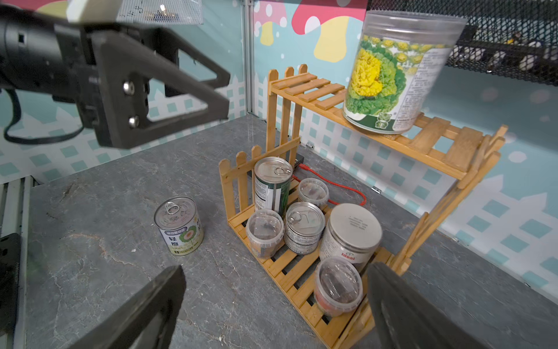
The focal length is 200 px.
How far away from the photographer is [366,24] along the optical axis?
193 mm

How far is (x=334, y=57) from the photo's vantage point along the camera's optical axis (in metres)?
0.561

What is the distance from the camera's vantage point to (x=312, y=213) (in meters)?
0.391

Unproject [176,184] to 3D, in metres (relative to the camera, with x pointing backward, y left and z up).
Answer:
(-0.539, 0.272, -0.039)

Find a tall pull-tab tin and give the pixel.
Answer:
[272, 184]

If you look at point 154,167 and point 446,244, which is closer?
point 446,244

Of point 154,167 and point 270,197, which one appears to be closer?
point 270,197

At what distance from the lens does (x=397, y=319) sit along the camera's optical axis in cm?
7.8

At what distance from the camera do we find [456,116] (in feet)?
1.364

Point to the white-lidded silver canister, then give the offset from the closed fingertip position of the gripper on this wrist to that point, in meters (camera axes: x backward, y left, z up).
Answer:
(352, 234), offset (-0.216, -0.122, -0.046)

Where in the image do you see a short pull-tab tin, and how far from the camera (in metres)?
[304, 224], 0.371 metres

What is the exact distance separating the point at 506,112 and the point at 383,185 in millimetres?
289

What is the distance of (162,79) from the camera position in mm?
134

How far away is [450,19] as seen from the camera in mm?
171

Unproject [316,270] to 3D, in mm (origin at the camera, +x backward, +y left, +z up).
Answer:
(-304, -65, -147)

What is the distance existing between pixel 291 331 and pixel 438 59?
1.258ft

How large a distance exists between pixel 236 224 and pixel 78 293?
0.928ft

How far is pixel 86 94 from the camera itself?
133 mm

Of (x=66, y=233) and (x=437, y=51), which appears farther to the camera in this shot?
(x=66, y=233)

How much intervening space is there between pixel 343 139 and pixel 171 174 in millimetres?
536
